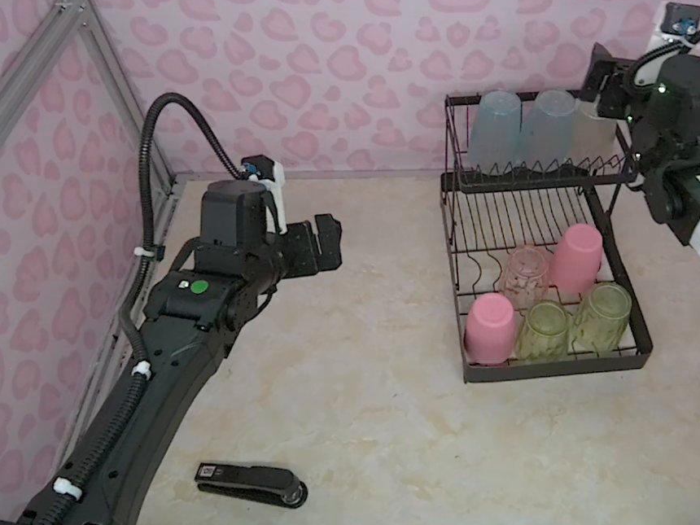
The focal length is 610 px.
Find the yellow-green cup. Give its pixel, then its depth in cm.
(597, 137), 95.0 cm
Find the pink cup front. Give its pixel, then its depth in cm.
(492, 319), 87.6 cm
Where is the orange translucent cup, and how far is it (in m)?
(527, 268), 1.017 m
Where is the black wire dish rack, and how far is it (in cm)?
(542, 265), 103.9 cm
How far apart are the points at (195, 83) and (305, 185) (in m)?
0.28
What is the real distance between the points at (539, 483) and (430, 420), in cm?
17.7
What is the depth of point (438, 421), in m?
0.91
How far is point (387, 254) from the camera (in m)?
1.10
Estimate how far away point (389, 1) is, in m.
0.99
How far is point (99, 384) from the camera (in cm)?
99.8
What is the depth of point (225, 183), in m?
0.62
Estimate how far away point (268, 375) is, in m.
0.96
